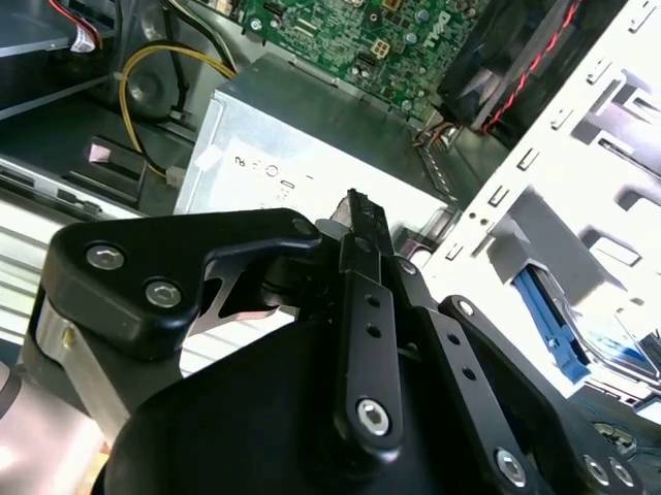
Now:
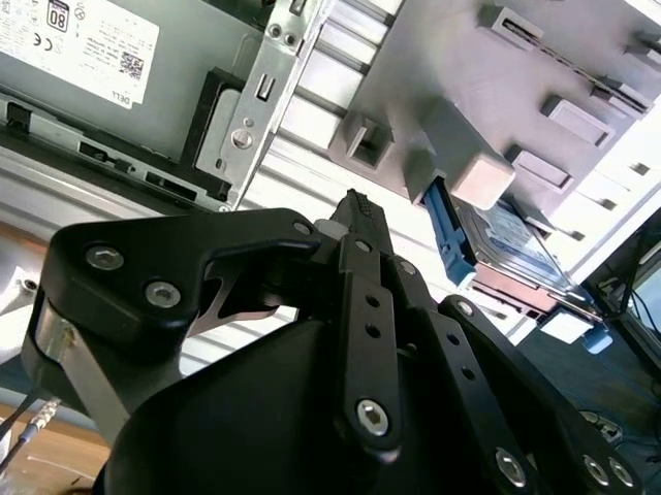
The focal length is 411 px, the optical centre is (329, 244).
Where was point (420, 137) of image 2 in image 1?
[508, 224]
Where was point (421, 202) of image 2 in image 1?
[512, 283]
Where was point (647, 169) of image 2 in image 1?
out of view
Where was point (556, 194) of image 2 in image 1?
[625, 270]
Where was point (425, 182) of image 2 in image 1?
[516, 267]
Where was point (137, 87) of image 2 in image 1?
hidden
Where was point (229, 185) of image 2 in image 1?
hidden
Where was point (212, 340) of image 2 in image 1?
hidden
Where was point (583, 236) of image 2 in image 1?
[644, 303]
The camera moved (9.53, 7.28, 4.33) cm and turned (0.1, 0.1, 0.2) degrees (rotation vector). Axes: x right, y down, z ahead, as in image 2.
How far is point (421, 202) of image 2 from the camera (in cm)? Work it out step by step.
Match in image 1: (512, 283)
Lens distortion: small
With the camera's turn undone = (512, 283) rotated by (-0.1, -0.1, -0.2) degrees = (511, 283)
Parallax in x = 511 - 421 = 90 px
Pixels from centre = 511 - 329 = 182 px
Depth = (focal length * move right - pixels from centre * move ahead) / parallax = (411 * 9.53 - 182 * 4.33) / 90 = (3916.83 - 788.06) / 90 = 3128.77 / 90 = 34.8 cm
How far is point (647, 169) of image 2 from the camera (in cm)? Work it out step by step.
Match in image 1: out of view, so can't triangulate
Estimated depth: about 36.5 cm
